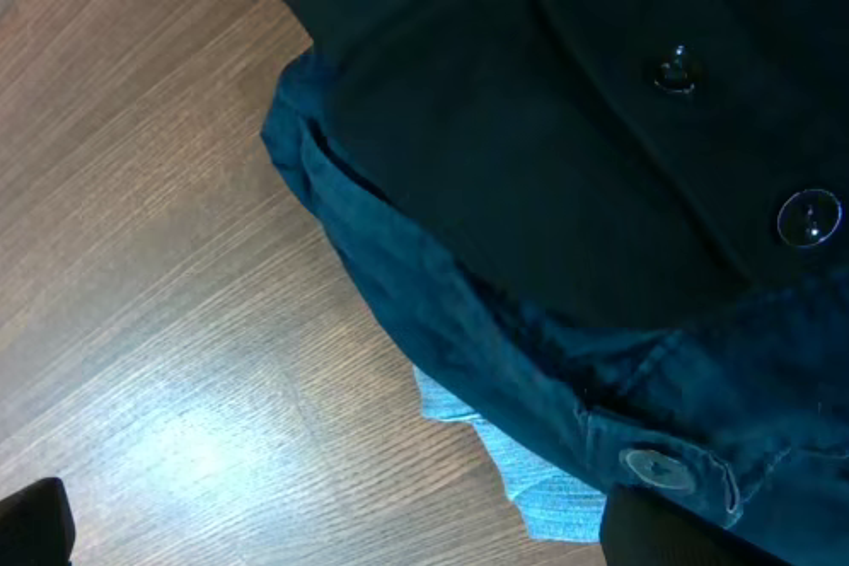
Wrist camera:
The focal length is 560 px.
gripper lateral delta to the navy fabric garment at (x=732, y=410)	Right: 8.9cm
the black cloth at (x=599, y=186) left-right relation to gripper	Right
the black cloth at (x=599, y=186) forward distance from tips along the approach axis	5.7cm
Cam-frame end effector up/down to face the black cloth at (x=599, y=186)	Up
gripper advance needed to reach the navy fabric garment at (x=732, y=410)	3.5cm
